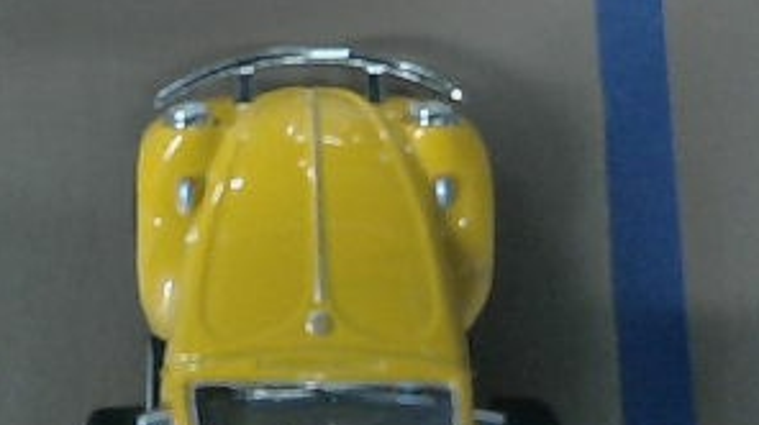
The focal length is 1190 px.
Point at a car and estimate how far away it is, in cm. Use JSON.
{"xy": [314, 188], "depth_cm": 15.2}
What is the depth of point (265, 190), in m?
0.152
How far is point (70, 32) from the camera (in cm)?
18.9
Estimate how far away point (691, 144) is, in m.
0.181
